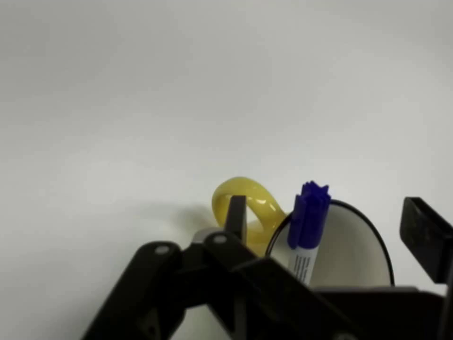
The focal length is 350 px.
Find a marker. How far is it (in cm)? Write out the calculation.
Location: (312, 202)
Edges: (290, 228), (321, 235)
Size in pixels = sqrt((321 - 290)^2 + (235 - 228)^2) = 32 px
Physical size ≈ 1.7 cm
Depth = focal length * physical size / size in pixels = 350 * 1.7 / 32 = 18.6 cm
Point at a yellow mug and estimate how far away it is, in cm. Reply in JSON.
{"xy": [239, 185], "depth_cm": 20.5}
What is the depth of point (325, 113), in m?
0.338
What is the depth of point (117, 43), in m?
0.247
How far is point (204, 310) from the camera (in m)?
0.236
